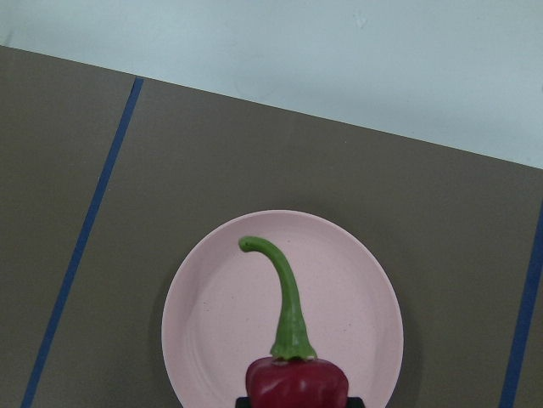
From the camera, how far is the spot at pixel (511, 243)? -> 33.3cm
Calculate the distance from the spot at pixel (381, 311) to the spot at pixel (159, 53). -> 42.8cm
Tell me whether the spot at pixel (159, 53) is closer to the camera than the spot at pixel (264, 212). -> nope
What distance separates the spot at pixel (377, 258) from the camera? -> 34.8cm
